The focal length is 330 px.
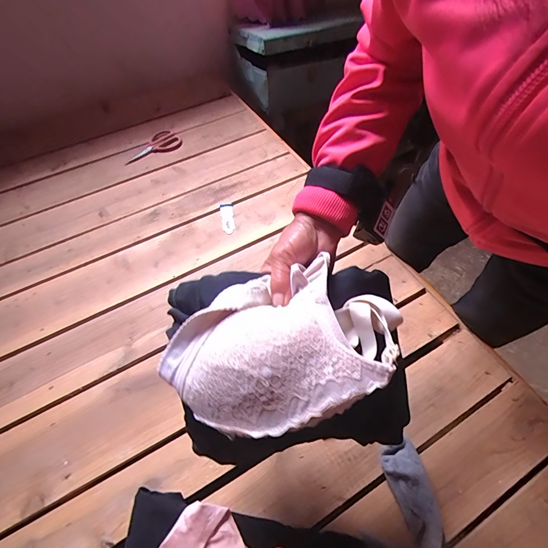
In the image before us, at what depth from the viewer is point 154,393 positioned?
0.551 metres

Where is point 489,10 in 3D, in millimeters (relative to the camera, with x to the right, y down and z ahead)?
(94, -115, 143)

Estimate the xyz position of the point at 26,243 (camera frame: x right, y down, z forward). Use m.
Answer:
(-0.554, -0.069, 0.731)

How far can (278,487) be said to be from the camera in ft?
1.571

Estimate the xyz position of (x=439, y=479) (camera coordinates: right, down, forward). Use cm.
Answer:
(24.1, 29.9, 47.6)

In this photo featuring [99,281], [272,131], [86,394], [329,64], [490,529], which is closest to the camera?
[490,529]

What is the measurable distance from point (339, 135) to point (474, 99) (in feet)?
0.605

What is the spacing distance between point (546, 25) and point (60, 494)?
2.258 ft

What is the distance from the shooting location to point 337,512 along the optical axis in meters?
0.461

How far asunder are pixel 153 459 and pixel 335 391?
387 millimetres

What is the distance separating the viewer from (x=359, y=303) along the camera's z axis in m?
0.295

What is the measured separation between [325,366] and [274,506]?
0.333m

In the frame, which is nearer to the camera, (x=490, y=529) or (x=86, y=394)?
(x=490, y=529)

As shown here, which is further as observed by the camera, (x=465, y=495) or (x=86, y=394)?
(x=86, y=394)

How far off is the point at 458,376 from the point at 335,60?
1.008 m

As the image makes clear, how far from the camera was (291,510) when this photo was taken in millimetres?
461

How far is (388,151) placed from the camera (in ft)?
1.104

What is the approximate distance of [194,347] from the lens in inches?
12.00

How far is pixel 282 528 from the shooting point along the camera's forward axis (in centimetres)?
44.9

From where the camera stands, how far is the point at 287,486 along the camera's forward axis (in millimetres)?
480

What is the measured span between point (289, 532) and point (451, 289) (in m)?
1.026

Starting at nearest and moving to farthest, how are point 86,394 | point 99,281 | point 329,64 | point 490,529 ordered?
point 490,529
point 86,394
point 99,281
point 329,64
